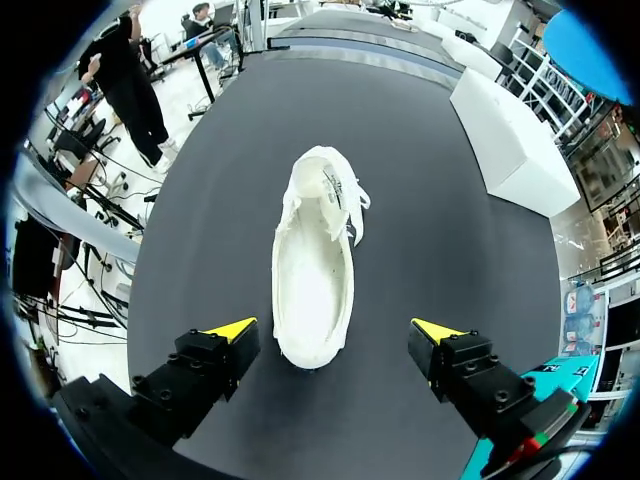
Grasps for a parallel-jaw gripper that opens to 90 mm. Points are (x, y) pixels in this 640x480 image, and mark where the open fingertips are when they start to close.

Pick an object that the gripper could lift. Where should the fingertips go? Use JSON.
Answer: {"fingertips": [[269, 261], [355, 266]]}

